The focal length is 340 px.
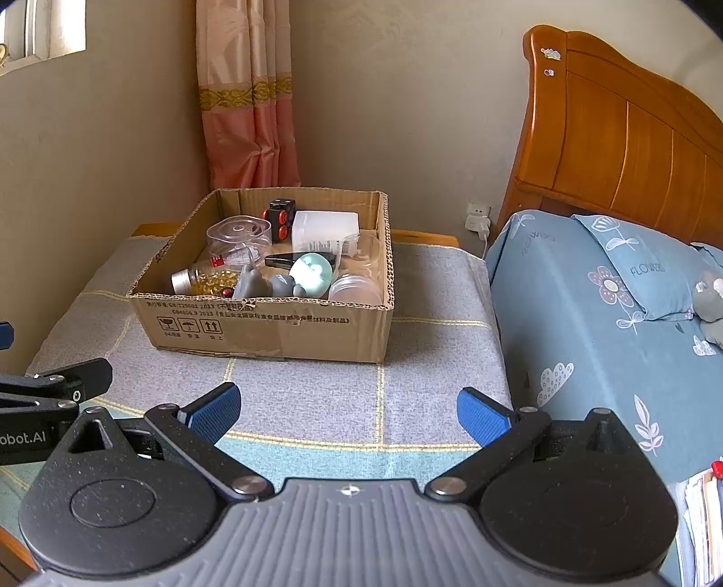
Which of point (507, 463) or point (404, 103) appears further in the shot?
point (404, 103)

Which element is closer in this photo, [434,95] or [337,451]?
[337,451]

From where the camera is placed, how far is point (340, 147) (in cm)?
103.5

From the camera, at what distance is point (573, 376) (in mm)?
543

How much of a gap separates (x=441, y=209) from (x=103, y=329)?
1.115m

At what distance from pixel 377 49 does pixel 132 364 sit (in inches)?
40.67

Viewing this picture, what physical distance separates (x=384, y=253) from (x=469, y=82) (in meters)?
0.878

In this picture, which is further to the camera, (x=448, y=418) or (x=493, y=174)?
(x=493, y=174)

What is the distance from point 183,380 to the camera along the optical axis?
301 millimetres

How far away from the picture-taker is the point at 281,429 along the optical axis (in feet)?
0.904

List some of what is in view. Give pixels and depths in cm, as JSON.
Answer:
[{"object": "bed", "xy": [588, 316], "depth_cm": 57.4}, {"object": "mint disc", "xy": [312, 273], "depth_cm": 34.1}]

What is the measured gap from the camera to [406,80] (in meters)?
0.858

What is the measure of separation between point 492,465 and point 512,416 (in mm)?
34

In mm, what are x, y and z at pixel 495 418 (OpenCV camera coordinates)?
(46, 35, 99)

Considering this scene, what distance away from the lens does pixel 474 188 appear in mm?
1088

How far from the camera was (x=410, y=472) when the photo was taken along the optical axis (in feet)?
0.823

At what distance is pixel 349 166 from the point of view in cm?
107.8

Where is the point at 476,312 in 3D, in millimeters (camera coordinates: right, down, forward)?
(152, 3, 397)
